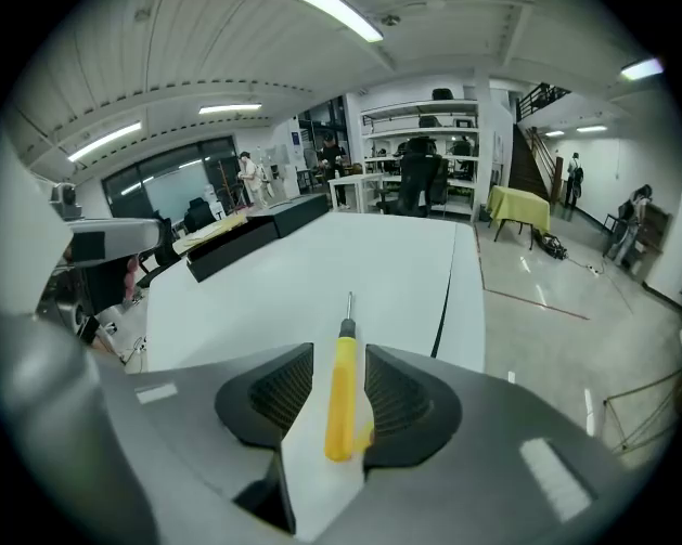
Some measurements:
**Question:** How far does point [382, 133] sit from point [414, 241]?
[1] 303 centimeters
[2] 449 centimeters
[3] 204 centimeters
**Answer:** 1

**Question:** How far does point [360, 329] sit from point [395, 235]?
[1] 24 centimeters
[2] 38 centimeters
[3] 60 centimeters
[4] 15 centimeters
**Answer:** 1

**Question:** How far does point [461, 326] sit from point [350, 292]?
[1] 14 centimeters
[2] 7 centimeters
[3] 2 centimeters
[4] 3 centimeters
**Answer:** 1

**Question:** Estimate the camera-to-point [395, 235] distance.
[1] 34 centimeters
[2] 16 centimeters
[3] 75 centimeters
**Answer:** 1

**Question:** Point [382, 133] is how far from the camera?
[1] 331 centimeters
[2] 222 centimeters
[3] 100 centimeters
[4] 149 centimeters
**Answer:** 2

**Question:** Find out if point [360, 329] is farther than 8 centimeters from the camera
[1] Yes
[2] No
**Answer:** 1

